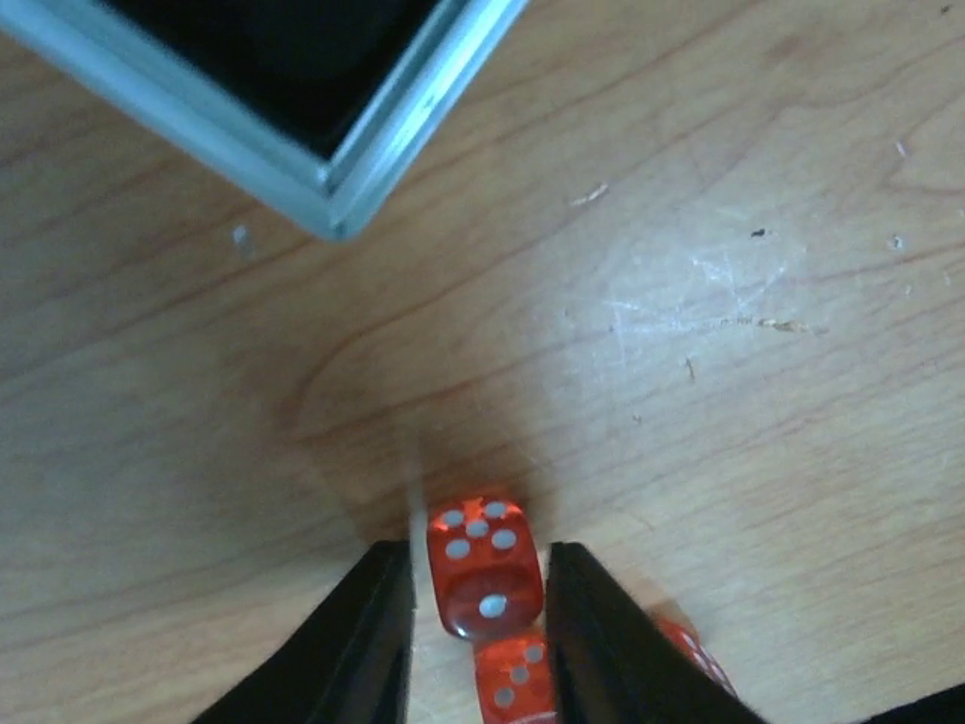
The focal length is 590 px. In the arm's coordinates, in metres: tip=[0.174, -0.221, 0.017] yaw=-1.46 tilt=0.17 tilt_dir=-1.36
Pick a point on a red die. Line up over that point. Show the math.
Red die: pixel (487, 579)
Spot straight below the gripper: (481, 577)
Error right in the picture ≈ -0.001 m
Error up in the picture ≈ 0.008 m
Picture right, in the arm's axes = (cos(yaw), sin(yaw)) = (cos(-1.46), sin(-1.46)) = (0.111, -0.994)
Picture up, in the arm's axes = (-sin(yaw), cos(yaw)) = (0.994, 0.111)
Move = error right × picture right + error up × picture up = -0.001 × (0.111, -0.994) + 0.008 × (0.994, 0.111) = (0.008, 0.002) m
Goal = tip + move = (0.174, -0.221) + (0.008, 0.002) = (0.182, -0.219) m
Distance to move = √(0.008² + 0.002²) = 0.008 m
Lined up already (within 0.02 m)? 0.008 < 0.02, so yes
